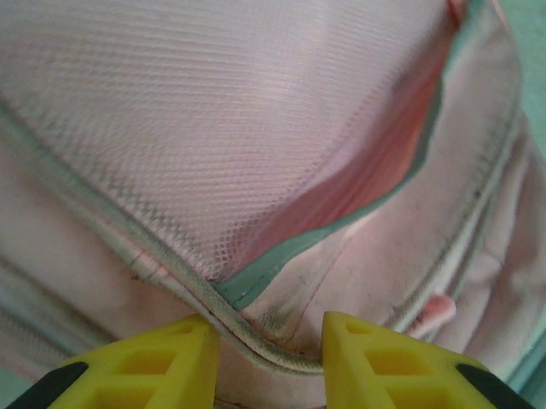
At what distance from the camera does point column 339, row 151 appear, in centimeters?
10.6 cm
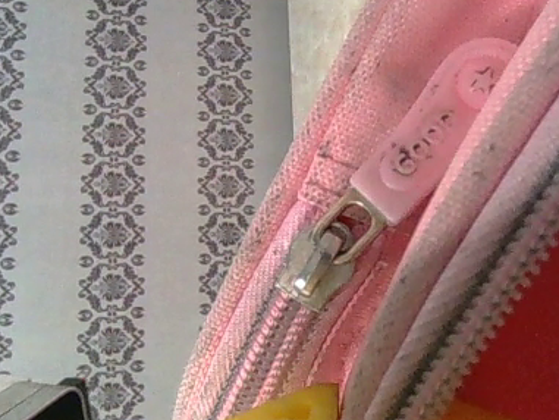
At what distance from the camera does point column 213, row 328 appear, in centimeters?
10.4 cm
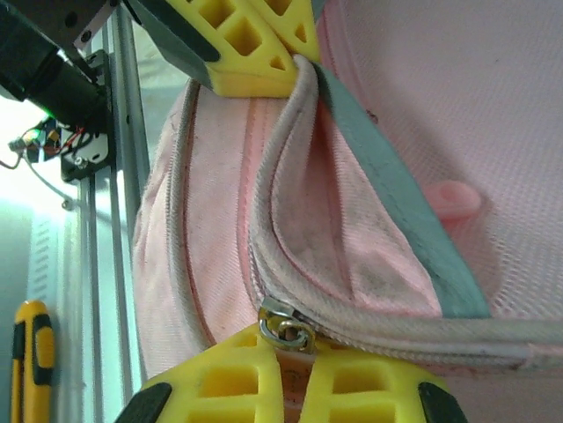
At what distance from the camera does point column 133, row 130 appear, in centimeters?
39.2 cm
